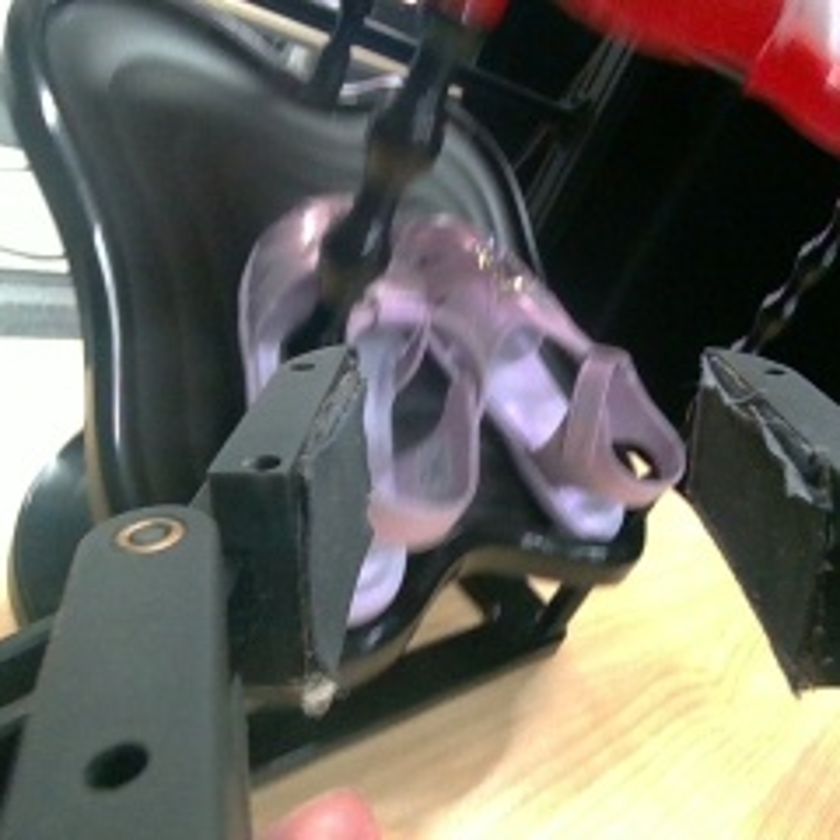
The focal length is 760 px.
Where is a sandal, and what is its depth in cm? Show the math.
Location: (589, 425)
Endpoints: (451, 217), (630, 505)
Size in pixels = √((630 - 451)² + (505 - 217)²) = 339 px
True size ≈ 15.2 cm
Distance from the camera = focal length · true size / size in pixels = 760 · 15.2 / 339 = 34.1 cm
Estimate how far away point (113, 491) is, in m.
0.23
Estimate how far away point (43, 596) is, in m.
0.32
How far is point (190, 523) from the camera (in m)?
0.08
